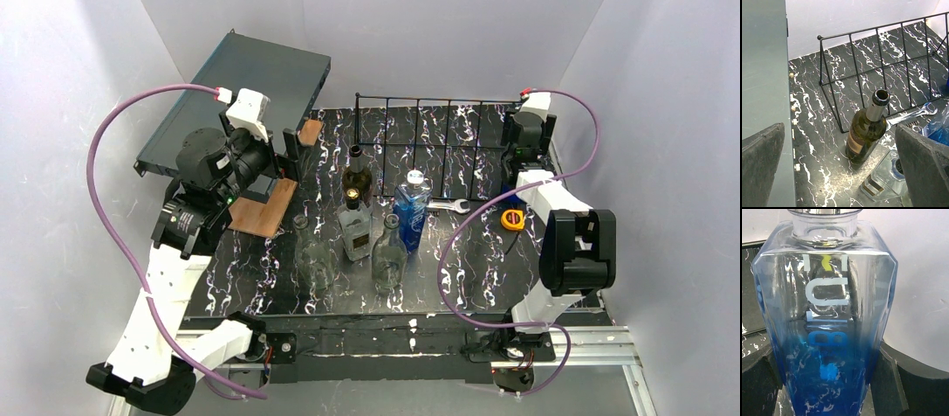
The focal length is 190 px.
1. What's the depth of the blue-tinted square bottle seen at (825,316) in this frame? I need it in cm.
10.1 cm
